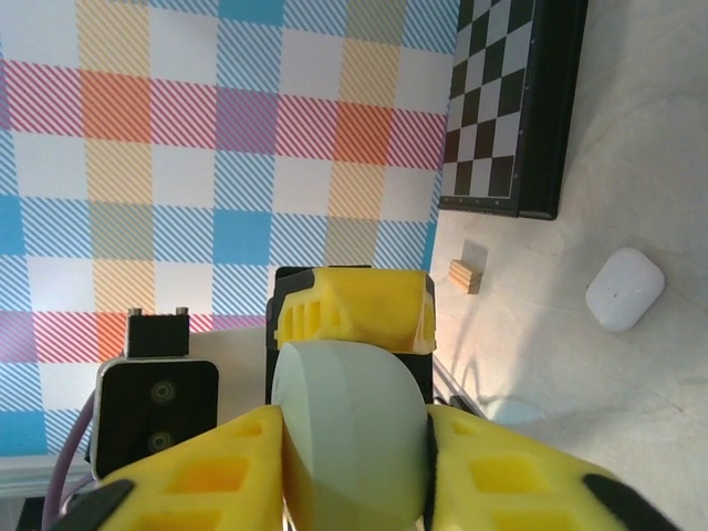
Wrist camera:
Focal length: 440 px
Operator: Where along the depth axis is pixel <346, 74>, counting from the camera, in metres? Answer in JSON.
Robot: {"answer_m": 0.641}
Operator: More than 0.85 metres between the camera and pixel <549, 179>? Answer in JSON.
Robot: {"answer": false}
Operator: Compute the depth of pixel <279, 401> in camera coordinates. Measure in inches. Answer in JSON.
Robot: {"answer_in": 3.7}
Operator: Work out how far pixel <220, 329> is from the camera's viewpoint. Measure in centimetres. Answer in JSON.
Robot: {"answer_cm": 71.7}
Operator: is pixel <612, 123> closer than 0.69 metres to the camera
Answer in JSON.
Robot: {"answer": true}
